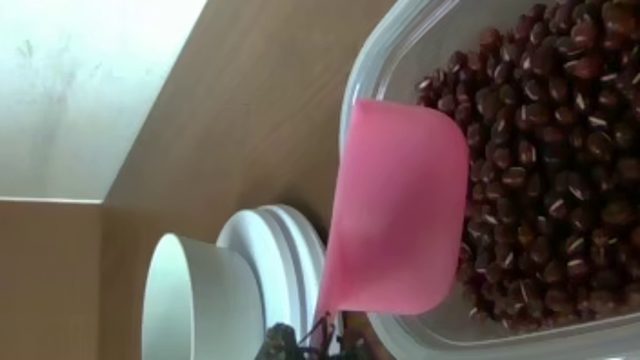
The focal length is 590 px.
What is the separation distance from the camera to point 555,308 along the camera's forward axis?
0.520 feet

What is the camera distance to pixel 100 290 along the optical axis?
1124 mm

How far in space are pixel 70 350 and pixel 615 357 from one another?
44.06 inches

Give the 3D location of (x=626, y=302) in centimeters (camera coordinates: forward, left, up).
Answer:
(14.6, -7.6, -3.0)

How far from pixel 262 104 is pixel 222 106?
10.3 cm

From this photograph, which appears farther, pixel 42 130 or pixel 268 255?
pixel 42 130

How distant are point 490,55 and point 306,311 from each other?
19.4 cm

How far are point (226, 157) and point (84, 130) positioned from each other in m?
0.450

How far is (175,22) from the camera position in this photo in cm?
68.5

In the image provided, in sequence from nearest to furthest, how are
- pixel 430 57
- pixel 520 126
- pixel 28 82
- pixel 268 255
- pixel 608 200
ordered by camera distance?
pixel 608 200, pixel 520 126, pixel 430 57, pixel 268 255, pixel 28 82

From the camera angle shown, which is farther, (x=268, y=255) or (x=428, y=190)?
(x=268, y=255)

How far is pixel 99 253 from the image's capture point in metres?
1.168

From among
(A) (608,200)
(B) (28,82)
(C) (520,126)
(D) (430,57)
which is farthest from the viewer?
(B) (28,82)

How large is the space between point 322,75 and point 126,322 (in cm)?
64.2

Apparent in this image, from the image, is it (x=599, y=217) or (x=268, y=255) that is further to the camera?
(x=268, y=255)

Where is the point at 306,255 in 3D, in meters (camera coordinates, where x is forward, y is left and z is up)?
(0.346, 0.008, -0.043)

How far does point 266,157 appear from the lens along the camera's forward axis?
1.532ft

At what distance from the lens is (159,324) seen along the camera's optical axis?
41.6 centimetres

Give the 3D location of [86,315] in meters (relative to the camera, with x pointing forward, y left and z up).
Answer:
(1.117, 0.432, -0.249)

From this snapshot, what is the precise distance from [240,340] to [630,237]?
236 mm

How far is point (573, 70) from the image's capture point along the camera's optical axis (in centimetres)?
15.8

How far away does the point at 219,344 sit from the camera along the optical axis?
324mm

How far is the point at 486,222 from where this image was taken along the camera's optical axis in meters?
0.181
